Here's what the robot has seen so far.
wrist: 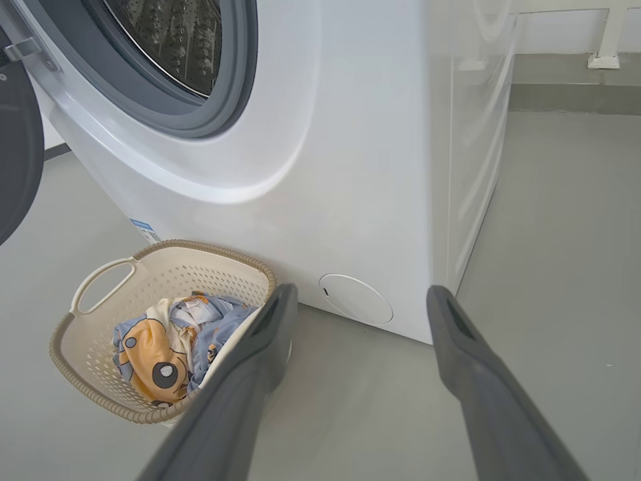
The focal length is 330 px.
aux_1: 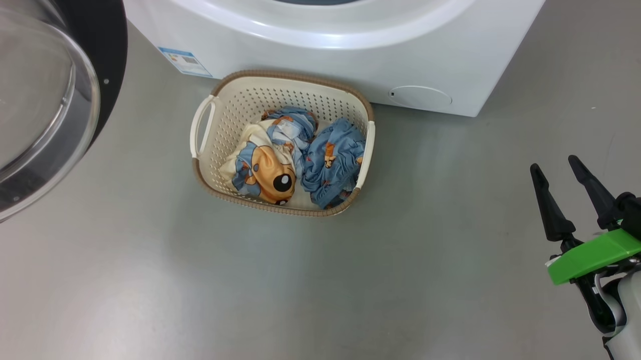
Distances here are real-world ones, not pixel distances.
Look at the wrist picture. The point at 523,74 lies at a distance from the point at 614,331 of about 0.672 meters.
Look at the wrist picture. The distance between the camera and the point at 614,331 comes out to 0.367 meters.
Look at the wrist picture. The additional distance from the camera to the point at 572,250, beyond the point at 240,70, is 0.197 meters.
